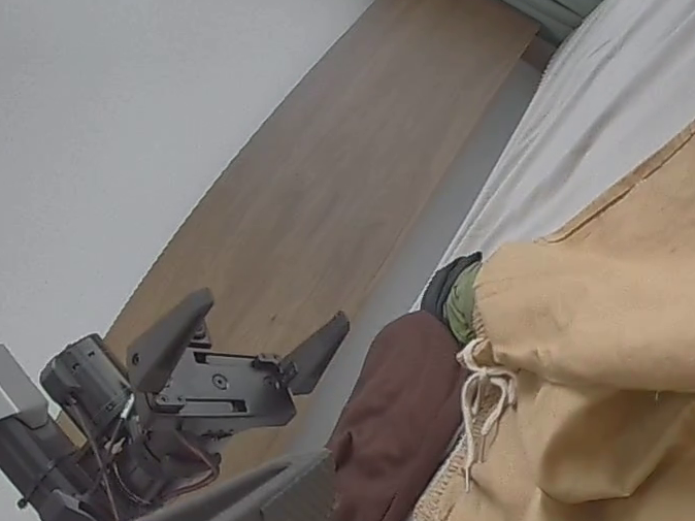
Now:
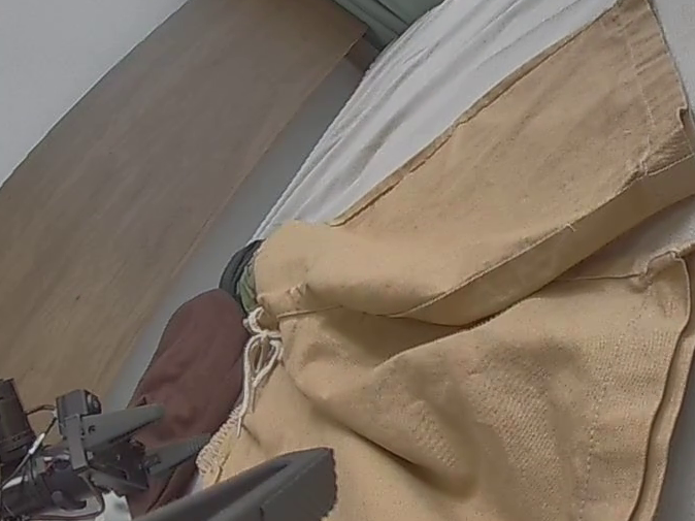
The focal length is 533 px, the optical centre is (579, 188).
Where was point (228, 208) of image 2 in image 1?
[421, 219]
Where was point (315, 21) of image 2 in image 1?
[486, 24]
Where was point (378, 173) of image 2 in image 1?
[597, 181]
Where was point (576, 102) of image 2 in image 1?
out of view
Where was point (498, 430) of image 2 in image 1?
out of view
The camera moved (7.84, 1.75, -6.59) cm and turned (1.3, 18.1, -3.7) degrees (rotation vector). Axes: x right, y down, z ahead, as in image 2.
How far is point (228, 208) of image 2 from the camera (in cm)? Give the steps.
Match in image 1: (421, 219)
Lens distortion: too large to triangulate
Estimated depth ≈ 102.6 cm
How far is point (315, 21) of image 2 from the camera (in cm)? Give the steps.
Match in image 1: (486, 24)
Lens distortion: too large to triangulate
Estimated depth ≈ 132.2 cm
